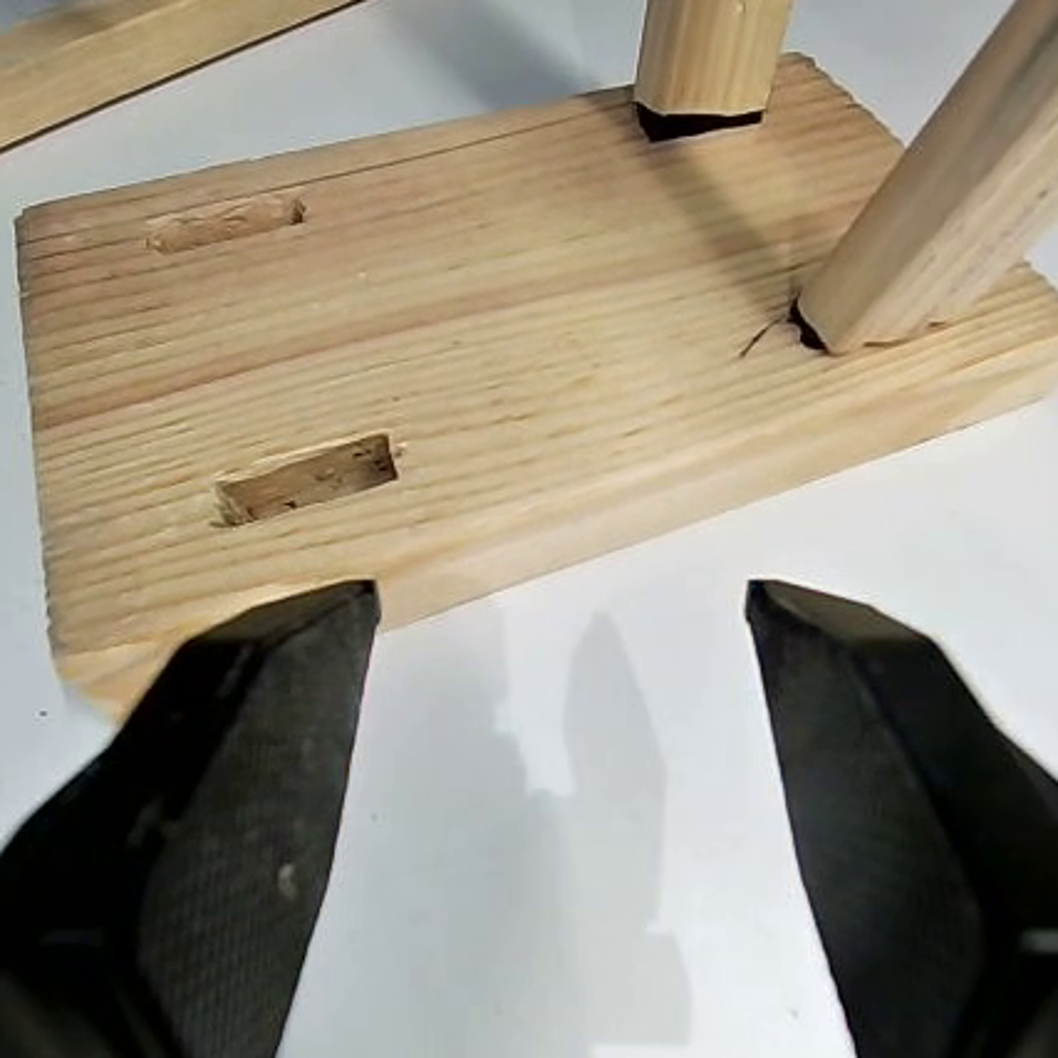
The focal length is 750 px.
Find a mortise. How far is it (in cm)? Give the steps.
Location: (340, 472)
Endpoints: (219, 504), (393, 455)
Size in pixels = √((393 − 219)² + (504 − 455)²) = 181 px
True size ≈ 3.6 cm
Depth = focal length × true size ÷ size in pixels = 750 × 3.6 ÷ 181 = 14.9 cm
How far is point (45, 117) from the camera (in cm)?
24.3
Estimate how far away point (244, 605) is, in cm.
13.9
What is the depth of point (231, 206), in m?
0.195
